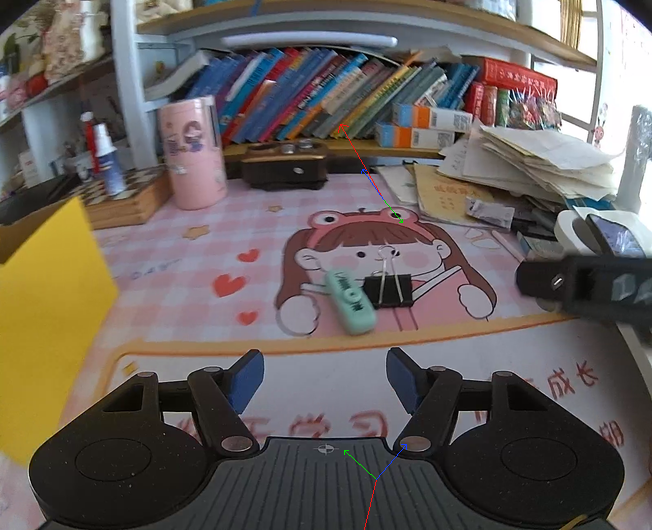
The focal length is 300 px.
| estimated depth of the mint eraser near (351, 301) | 235 mm |
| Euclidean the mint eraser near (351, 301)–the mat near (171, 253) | 224 mm |
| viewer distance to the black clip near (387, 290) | 251 mm |
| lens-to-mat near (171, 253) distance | 321 mm |
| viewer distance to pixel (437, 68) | 449 mm |
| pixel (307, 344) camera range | 224 mm |
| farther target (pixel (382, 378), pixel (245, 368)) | Pixel (382, 378) |
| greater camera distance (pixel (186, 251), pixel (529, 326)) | Pixel (186, 251) |
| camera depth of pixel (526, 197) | 395 mm |
